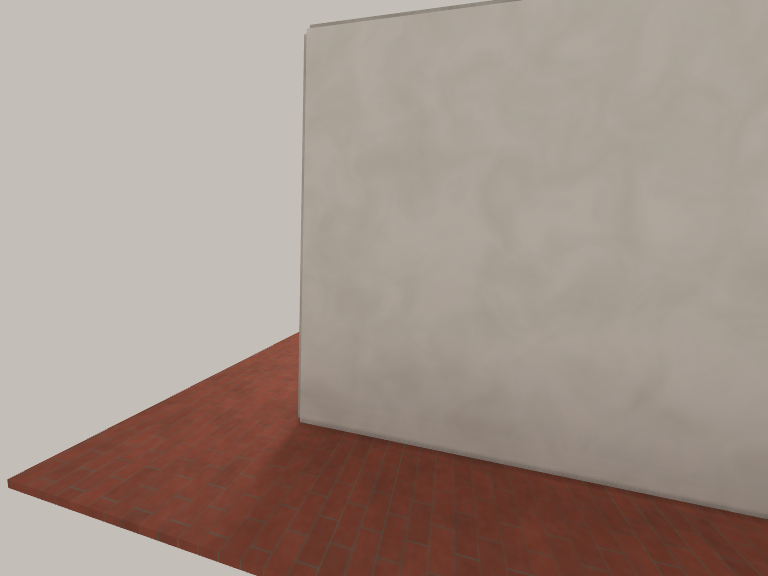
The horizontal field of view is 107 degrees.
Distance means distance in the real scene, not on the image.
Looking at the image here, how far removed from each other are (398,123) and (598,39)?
3.587 ft

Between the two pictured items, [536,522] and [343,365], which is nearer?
[536,522]

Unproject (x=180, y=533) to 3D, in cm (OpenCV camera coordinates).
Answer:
(-92.8, 111.9, 130.2)

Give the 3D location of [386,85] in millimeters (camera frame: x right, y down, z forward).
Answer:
(15, -1239, 1746)

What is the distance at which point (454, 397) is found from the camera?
187.2 cm

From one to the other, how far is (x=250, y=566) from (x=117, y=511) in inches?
30.12

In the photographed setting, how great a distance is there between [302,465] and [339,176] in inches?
72.27

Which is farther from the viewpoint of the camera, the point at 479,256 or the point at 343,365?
the point at 343,365

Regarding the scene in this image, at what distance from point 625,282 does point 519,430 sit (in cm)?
106.8

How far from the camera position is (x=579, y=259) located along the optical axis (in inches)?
63.50

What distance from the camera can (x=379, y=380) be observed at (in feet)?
6.501

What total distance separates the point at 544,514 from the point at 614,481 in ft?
1.873

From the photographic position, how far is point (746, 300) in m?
1.460

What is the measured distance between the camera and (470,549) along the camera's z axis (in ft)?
4.271

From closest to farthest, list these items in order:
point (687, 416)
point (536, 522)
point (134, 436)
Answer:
point (536, 522)
point (687, 416)
point (134, 436)

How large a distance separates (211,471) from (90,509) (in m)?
0.508

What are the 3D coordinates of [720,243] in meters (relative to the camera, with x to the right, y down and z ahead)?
(1.718, -0.227, 1.458)

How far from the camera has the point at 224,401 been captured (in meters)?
2.395

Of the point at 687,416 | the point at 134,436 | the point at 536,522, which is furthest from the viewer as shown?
the point at 134,436

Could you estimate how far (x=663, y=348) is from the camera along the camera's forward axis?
1.568 metres

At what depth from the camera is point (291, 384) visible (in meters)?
2.751

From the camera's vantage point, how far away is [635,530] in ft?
4.721
